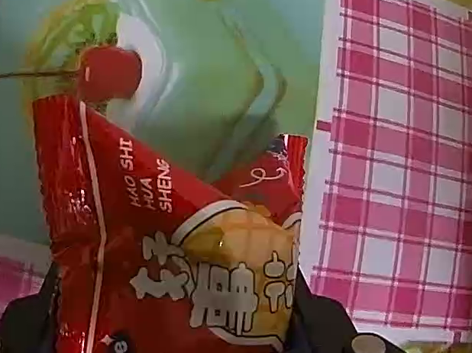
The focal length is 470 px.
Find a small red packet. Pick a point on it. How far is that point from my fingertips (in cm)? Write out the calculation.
Where the fingertips would meet: pixel (168, 261), depth ≈ 13.1 cm
Small red packet: pixel (178, 280), depth ≈ 8.4 cm
Ahead = object depth - fingertip depth = 8.4 - 13.1 = -4.7 cm
Right of the fingertips ≈ 0.2 cm
Down from the fingertips ≈ -0.8 cm
Straight-line distance = √(ahead² + right² + down²) = √((-4.7)² + 0.2² + (-0.8)²) = 4.8 cm
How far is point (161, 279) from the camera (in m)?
0.085
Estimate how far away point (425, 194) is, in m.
0.141
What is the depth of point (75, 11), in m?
0.150
